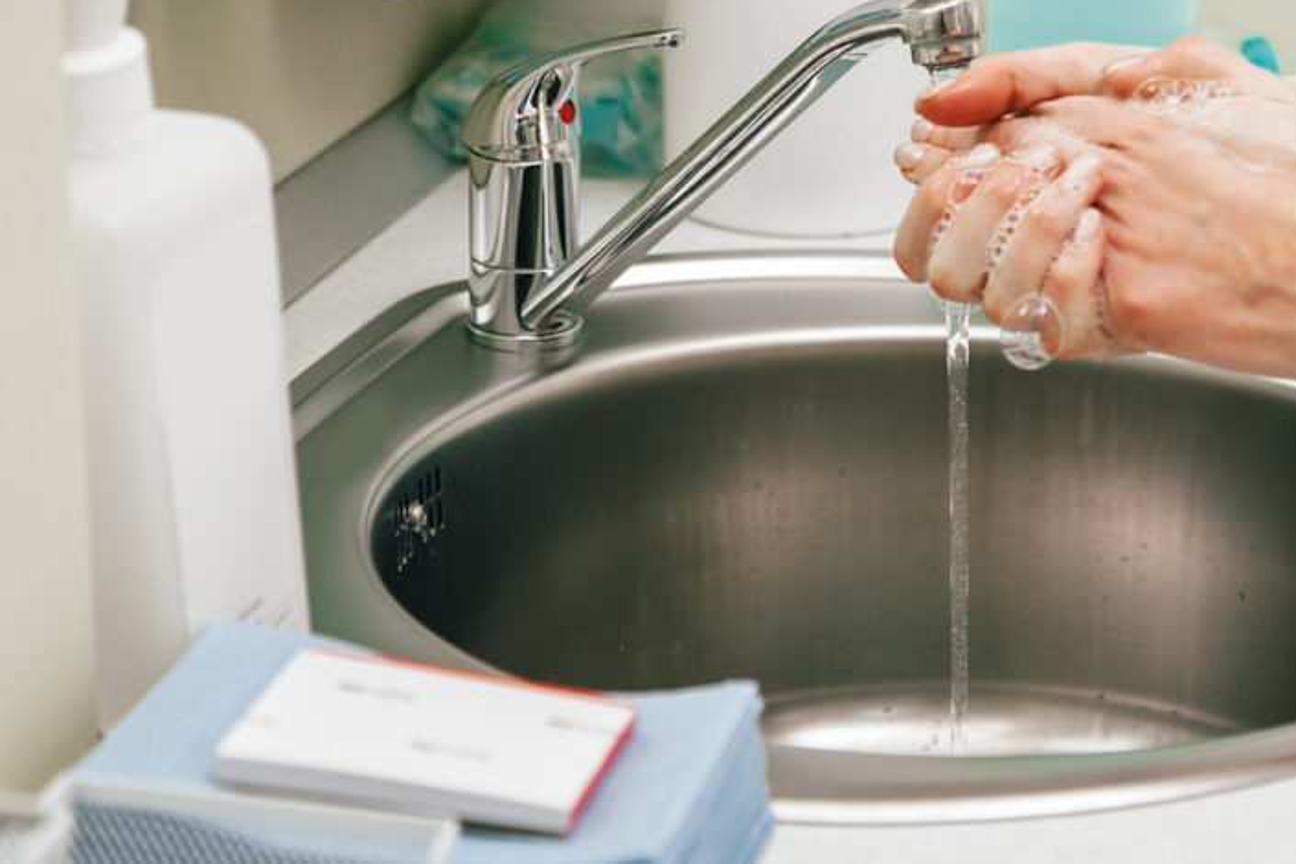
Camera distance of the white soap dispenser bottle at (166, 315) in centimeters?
91.2
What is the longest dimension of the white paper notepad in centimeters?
10.2
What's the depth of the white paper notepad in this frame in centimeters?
87.9
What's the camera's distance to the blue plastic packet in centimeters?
154.0
